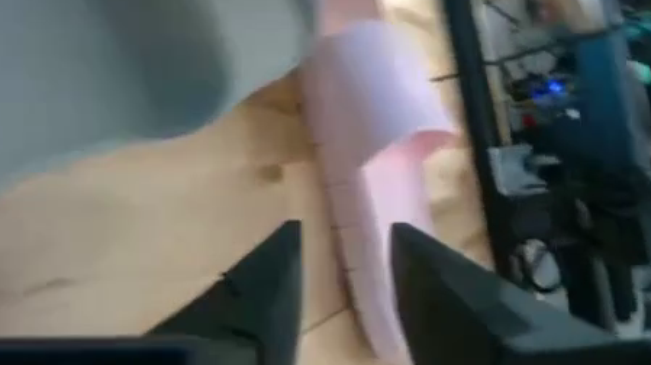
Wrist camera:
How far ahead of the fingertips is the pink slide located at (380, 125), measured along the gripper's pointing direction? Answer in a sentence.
In the gripper's forward direction, the gap from the tips to the pink slide located at (380, 125) measures 13.9cm.
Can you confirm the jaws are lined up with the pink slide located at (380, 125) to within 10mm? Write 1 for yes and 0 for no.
0
